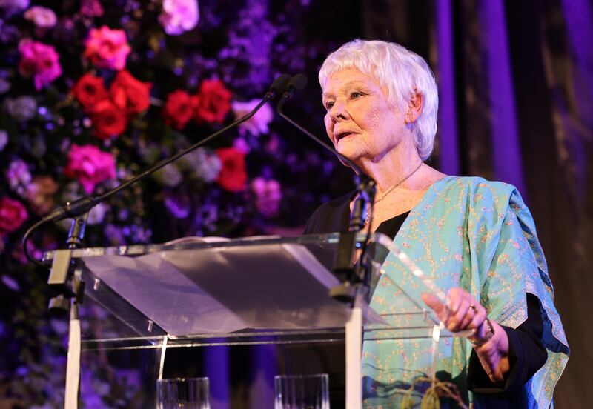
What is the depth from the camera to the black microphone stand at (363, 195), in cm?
192.6
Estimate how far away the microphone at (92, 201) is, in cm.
226.8
